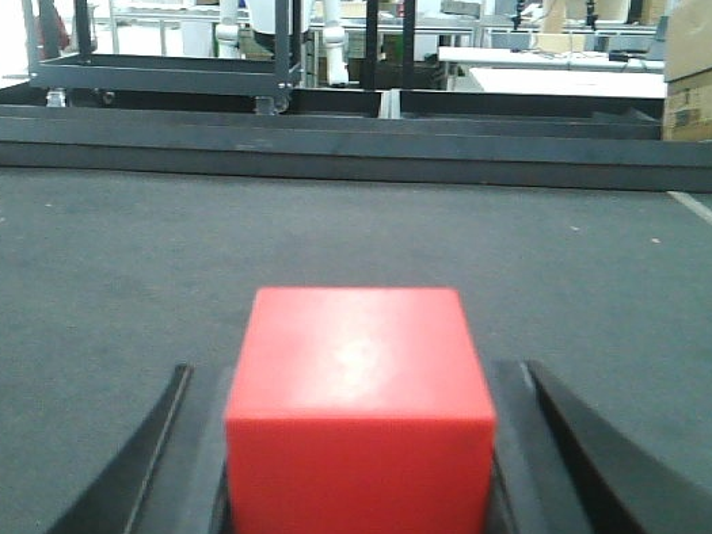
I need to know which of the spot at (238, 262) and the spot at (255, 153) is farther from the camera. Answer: spot at (255, 153)
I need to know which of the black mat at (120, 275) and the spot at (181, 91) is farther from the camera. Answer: spot at (181, 91)
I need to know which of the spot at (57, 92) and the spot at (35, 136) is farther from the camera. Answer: spot at (57, 92)
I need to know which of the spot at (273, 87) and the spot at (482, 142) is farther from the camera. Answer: spot at (273, 87)
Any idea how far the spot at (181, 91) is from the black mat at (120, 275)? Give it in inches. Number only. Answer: 40.9
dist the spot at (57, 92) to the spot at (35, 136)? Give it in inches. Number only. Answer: 29.3
